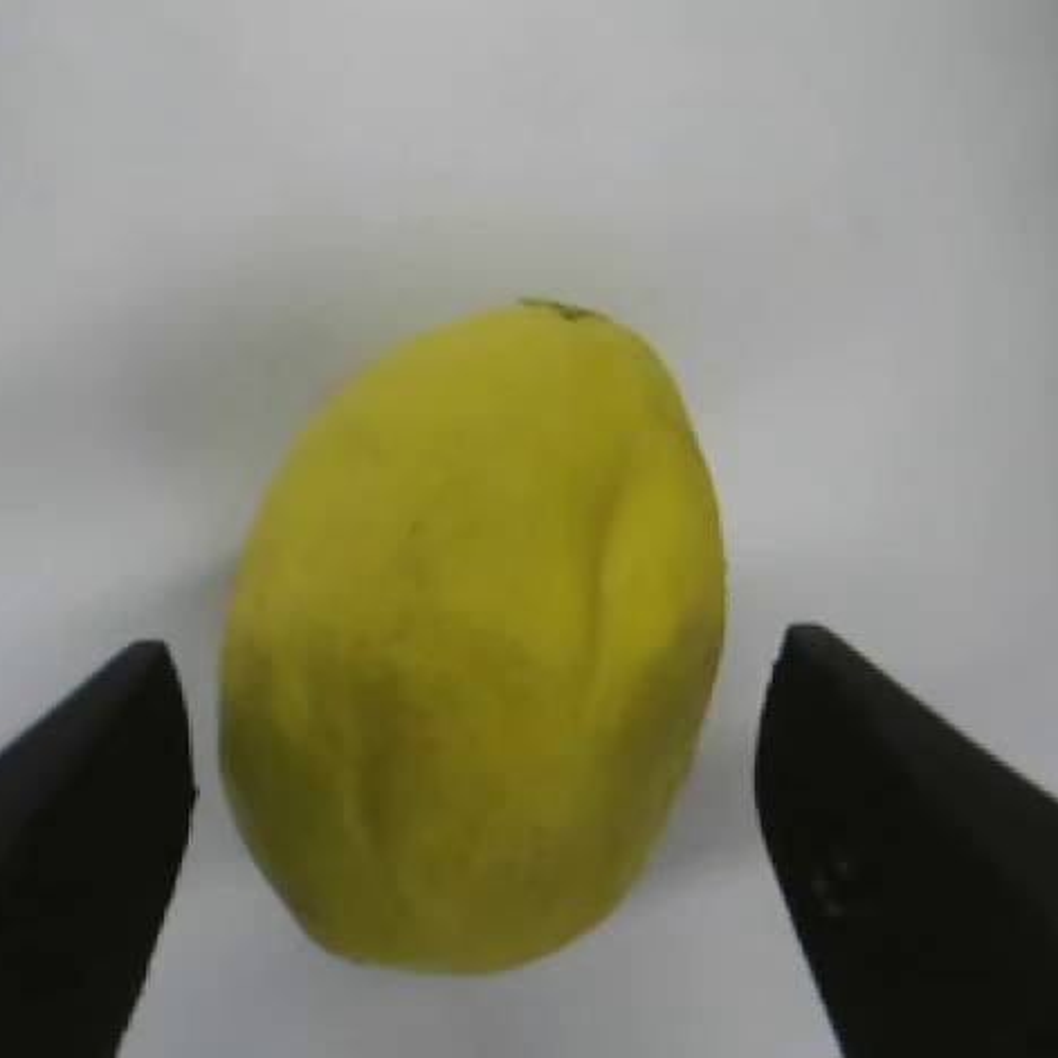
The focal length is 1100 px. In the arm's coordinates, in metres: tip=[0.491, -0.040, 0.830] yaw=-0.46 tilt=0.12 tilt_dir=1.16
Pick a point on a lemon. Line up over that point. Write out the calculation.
Lemon: pixel (477, 641)
Going straight down, the gripper lands at: (481, 729)
Offset right in the picture ≈ -0.001 m
Offset up in the picture ≈ 0.015 m
Picture right, in the arm's axes = (cos(yaw), sin(yaw)) = (cos(-0.46), sin(-0.46)) = (0.896, -0.444)
Picture up, in the arm's axes = (-sin(yaw), cos(yaw)) = (0.444, 0.896)
Move = offset right * picture right + offset up * picture up = -0.001 * (0.896, -0.444) + 0.015 * (0.444, 0.896) = (0.006, 0.014) m
New position = tip + move = (0.491, -0.040) + (0.006, 0.014) = (0.497, -0.026) m
Length of the move = sqrt(0.006^2 + 0.014^2) = 0.015 m
Lined up to begin with (within 0.02 m)? 0.015 < 0.02, so yes
